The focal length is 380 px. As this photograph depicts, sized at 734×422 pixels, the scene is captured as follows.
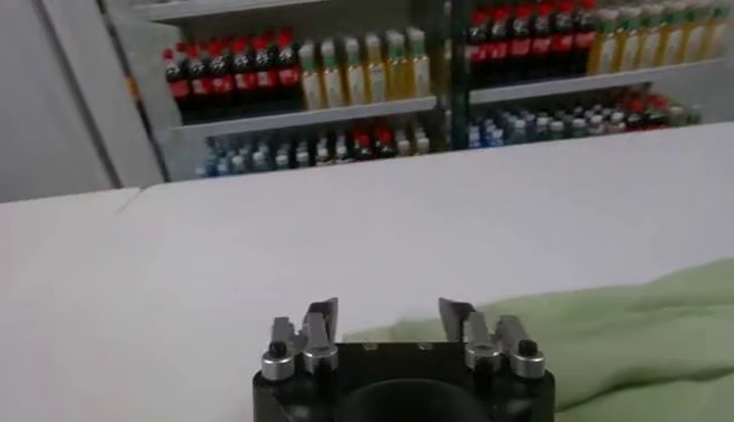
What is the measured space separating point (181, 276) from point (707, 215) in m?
0.571

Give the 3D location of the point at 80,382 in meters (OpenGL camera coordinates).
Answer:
(-0.229, -0.132, -0.295)

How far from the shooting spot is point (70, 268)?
16.97 inches

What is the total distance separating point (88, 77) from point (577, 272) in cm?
214.1

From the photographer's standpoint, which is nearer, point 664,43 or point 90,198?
point 90,198

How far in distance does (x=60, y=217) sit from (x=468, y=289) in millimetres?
583

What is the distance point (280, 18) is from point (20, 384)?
138.1 cm

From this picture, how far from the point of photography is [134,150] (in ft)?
6.202

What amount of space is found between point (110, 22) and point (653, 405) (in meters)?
1.348

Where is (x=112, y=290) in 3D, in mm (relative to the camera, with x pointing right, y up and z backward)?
(-270, -80, -391)

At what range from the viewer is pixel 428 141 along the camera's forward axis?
4.592ft

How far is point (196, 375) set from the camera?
0.954 feet

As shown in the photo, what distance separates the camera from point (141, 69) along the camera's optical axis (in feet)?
3.768

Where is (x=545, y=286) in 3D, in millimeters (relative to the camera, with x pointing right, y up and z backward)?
(158, -64, -338)

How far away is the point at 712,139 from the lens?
555 mm

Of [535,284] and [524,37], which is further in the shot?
[524,37]

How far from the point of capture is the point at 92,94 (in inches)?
69.07

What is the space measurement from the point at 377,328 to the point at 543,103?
1492 mm

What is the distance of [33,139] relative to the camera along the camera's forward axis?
6.008 feet

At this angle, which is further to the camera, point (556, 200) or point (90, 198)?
point (90, 198)

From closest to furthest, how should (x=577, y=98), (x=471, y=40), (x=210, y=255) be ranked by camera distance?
(x=210, y=255) → (x=471, y=40) → (x=577, y=98)

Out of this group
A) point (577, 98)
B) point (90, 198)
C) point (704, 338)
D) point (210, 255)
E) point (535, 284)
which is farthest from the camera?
point (577, 98)

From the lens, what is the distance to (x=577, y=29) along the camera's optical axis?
3.981 feet
